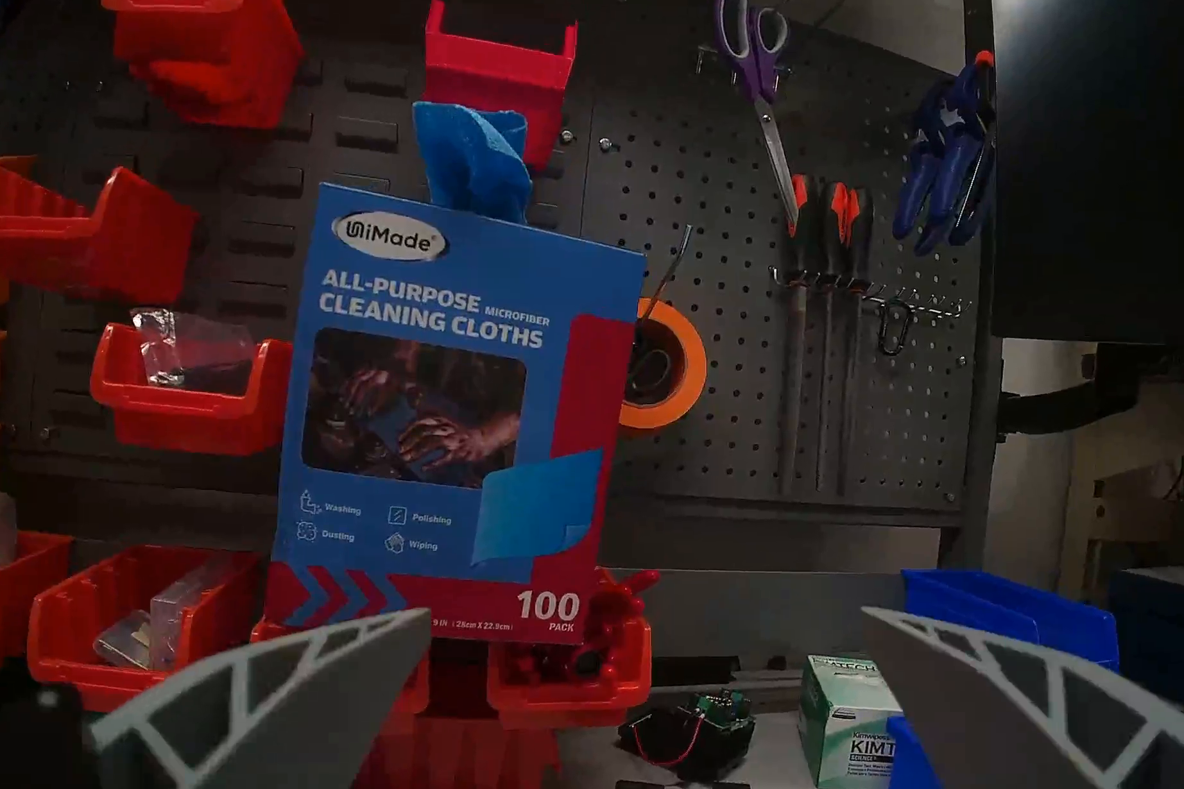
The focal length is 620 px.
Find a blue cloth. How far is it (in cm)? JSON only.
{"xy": [471, 148], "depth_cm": 33.1}
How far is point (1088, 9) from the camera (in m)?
0.40
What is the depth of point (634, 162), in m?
0.57
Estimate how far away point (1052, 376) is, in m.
0.80
